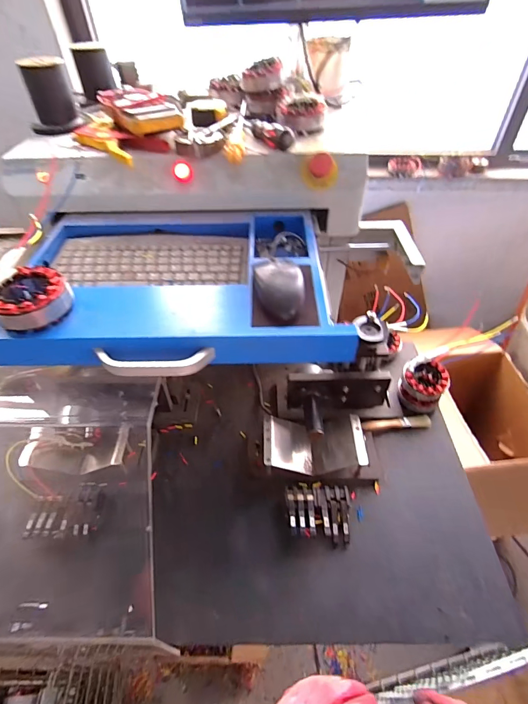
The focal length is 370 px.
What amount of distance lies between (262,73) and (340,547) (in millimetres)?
853

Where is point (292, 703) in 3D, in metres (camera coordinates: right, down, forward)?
(0.031, 0.378, 0.397)

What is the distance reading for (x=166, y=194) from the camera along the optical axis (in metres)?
0.60

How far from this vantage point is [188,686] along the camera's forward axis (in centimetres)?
107.5

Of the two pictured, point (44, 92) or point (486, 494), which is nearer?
point (44, 92)

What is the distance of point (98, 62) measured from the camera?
76.6cm

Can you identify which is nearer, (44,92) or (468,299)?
(44,92)

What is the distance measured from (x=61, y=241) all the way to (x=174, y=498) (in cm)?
47.5

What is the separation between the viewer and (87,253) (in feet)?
1.89

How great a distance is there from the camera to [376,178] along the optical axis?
4.251 ft

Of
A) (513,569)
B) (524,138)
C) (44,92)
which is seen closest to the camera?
(44,92)

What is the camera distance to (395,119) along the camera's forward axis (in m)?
1.49

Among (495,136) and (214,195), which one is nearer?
(214,195)

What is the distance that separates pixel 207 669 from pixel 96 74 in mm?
1559

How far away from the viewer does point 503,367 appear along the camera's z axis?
1.26 metres

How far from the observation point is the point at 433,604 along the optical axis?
0.55 meters

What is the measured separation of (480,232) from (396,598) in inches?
51.00

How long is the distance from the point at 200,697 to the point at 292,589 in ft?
2.75

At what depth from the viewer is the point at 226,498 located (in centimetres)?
65.6

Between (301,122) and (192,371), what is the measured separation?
50.6 cm

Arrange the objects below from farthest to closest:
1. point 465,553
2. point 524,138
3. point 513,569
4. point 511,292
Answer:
1. point 524,138
2. point 511,292
3. point 513,569
4. point 465,553

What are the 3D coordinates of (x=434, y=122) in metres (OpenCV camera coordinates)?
(0.650, -0.878, 1.410)

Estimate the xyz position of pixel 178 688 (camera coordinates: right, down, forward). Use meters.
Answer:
(-0.250, 0.986, 1.083)
